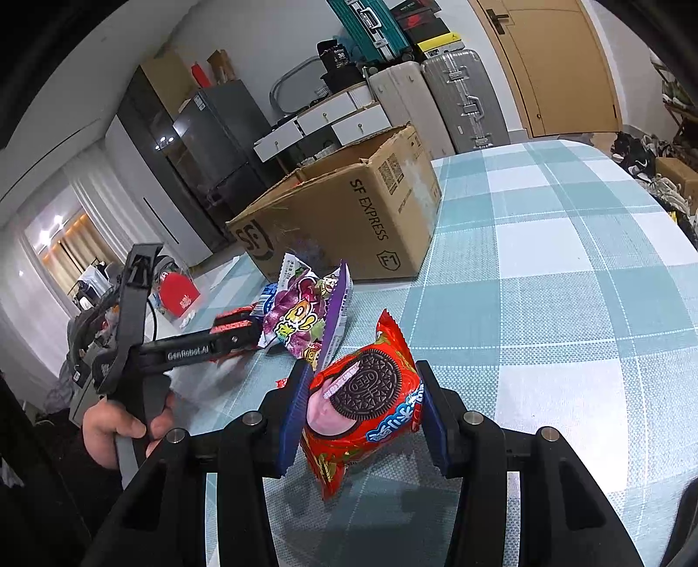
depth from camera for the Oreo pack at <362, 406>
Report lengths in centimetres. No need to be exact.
10 centimetres.
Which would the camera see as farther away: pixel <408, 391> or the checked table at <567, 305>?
The checked table at <567, 305>.
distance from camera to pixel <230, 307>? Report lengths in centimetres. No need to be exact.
35 centimetres.
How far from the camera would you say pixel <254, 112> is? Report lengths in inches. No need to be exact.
65 inches.
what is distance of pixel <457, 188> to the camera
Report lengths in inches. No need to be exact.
12 inches.
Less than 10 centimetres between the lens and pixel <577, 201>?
No.
